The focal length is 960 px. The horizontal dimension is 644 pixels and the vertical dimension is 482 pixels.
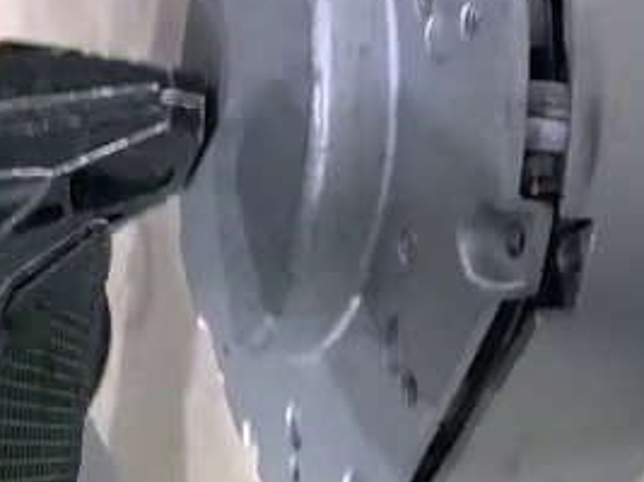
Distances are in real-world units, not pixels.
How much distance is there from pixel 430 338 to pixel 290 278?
19mm

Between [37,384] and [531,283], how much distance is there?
0.04m

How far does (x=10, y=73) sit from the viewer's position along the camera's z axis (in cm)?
14.0

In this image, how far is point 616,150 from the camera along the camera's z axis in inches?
3.00

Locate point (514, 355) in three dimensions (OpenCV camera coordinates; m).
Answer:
(0.016, 0.009, 0.081)

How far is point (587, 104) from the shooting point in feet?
0.25

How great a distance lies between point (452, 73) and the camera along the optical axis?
81mm

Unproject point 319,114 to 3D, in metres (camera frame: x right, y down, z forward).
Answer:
(0.000, -0.012, 0.089)

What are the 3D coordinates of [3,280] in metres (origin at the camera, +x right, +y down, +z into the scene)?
(-0.026, 0.003, 0.078)

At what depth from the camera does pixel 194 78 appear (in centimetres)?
12.6

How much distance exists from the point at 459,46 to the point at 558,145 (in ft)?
0.04

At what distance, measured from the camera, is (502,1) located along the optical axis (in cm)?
7.5

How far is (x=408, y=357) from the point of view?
0.09 metres

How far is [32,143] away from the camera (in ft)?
0.44

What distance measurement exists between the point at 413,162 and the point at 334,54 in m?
0.01

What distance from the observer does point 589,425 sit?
8.9 centimetres

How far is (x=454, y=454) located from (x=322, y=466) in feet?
0.07
